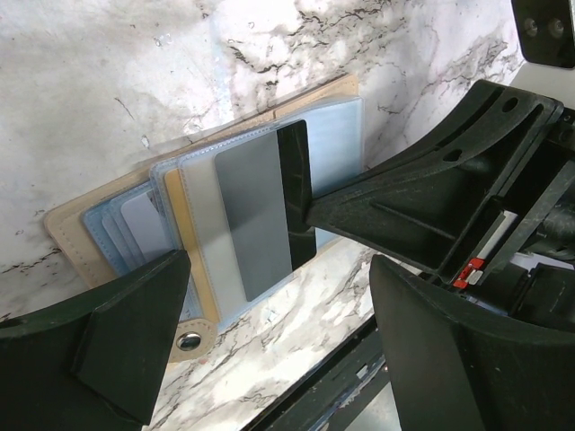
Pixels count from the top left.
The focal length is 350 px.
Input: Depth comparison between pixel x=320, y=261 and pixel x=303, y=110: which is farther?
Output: Pixel x=320, y=261.
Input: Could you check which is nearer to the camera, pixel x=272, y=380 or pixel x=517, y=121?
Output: Pixel x=517, y=121.
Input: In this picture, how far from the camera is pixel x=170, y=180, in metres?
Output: 0.135m.
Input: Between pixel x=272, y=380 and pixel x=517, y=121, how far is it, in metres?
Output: 0.223m.
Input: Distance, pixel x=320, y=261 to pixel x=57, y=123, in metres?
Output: 0.171m.
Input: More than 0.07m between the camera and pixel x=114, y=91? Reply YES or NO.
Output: YES.
